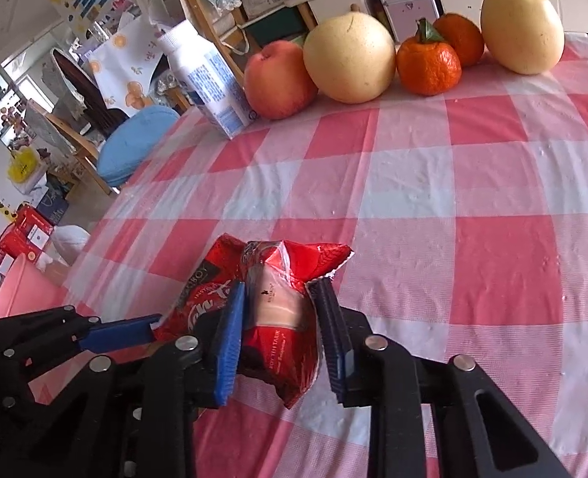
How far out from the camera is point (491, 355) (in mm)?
93

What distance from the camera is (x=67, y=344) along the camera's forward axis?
12.1 cm

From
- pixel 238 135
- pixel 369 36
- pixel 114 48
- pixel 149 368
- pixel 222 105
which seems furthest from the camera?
pixel 114 48

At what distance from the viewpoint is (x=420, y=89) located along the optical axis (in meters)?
0.194

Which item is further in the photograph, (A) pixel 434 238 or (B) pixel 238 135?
(B) pixel 238 135

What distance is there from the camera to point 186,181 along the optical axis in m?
0.290

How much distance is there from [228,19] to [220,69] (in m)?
1.331

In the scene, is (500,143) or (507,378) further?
(500,143)

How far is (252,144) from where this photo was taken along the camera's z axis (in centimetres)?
27.2

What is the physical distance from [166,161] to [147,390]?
1.160ft

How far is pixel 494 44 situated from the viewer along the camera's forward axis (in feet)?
0.515

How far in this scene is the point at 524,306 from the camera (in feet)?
0.314

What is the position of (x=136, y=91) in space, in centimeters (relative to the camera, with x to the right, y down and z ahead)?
(-73.4, -67.3, 109.2)

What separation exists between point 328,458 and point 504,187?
6.25 inches

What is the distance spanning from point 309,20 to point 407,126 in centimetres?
123.9

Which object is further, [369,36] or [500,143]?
[369,36]

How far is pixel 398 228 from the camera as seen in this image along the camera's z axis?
0.490 ft

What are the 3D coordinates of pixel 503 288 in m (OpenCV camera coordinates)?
(0.093, 0.024, 0.105)

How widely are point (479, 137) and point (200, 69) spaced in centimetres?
24.8

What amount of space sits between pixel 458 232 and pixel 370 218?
51 millimetres

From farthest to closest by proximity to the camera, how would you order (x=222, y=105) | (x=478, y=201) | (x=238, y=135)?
(x=238, y=135) > (x=222, y=105) > (x=478, y=201)

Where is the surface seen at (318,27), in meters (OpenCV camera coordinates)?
(0.022, -0.170, 0.192)

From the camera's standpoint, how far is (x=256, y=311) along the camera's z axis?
0.107m
